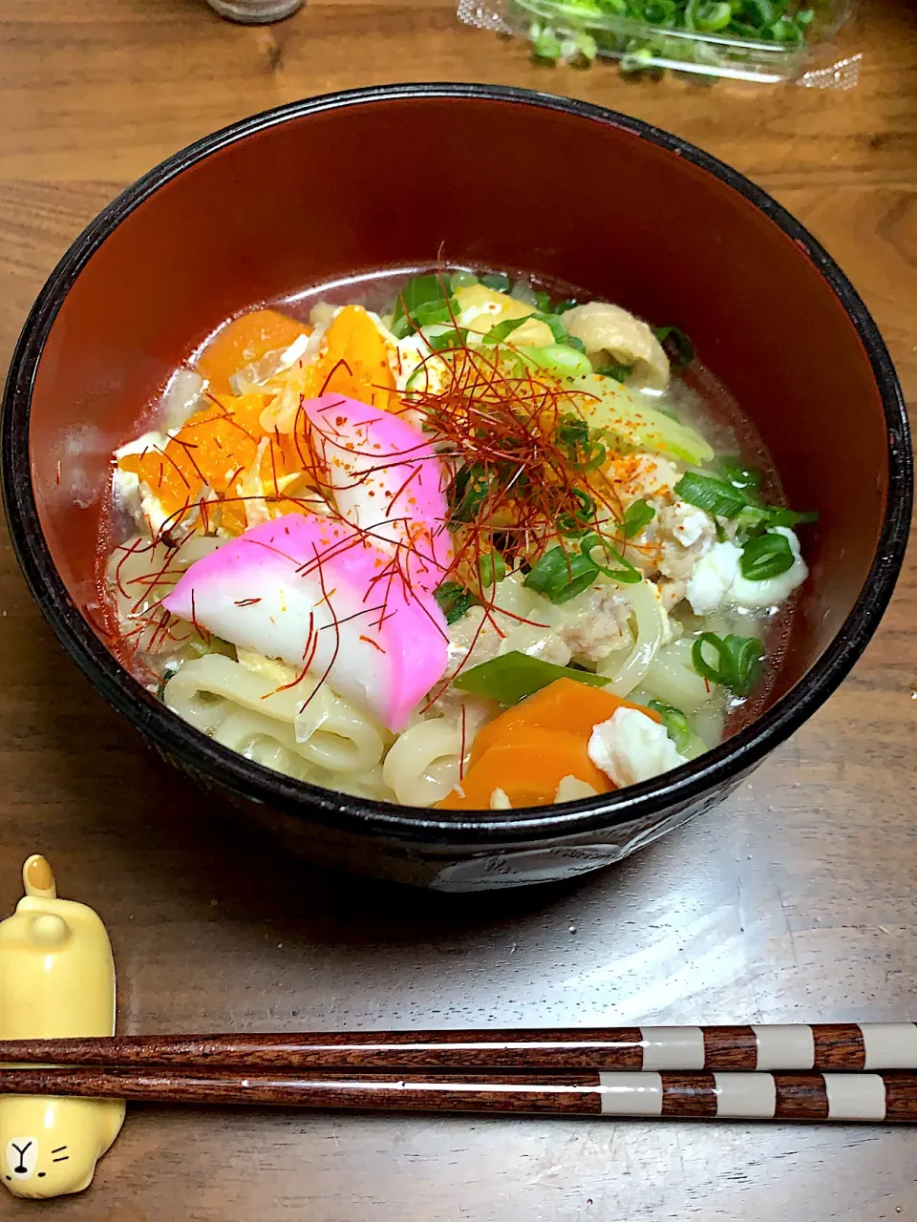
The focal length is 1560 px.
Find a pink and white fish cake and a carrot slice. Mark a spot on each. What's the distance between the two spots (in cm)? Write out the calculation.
Pink and white fish cake: pixel (322, 611), depth: about 27.7 cm
Carrot slice: pixel (554, 714), depth: about 26.8 cm
Gap in the image plane: about 4.4 cm
Depth gap = 27.7 - 26.8 = 0.9 cm
Total distance = sqrt(gap in the image plane^2 + depth gap^2) = sqrt(4.4^2 + 0.9^2) = 4.5 cm
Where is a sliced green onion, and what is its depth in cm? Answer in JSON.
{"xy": [518, 677], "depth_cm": 27.5}
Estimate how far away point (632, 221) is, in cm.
32.7
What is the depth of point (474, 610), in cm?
28.6
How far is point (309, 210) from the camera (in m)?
0.333
